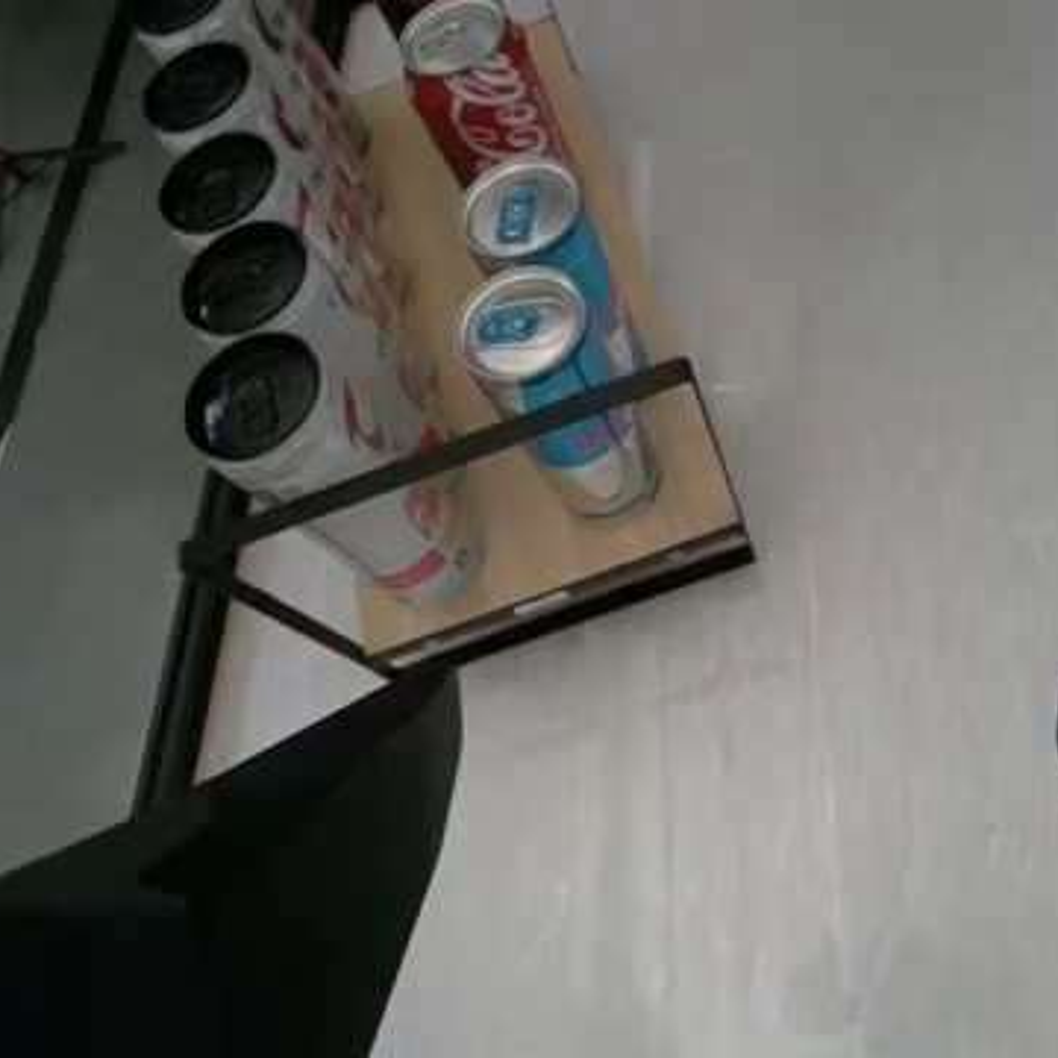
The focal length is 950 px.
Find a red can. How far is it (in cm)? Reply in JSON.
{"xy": [483, 101], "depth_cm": 46.0}
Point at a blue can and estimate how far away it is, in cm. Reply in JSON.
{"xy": [527, 224], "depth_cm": 38.2}
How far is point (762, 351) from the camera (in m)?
0.542
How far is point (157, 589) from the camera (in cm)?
157.5
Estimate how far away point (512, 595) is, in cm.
46.4
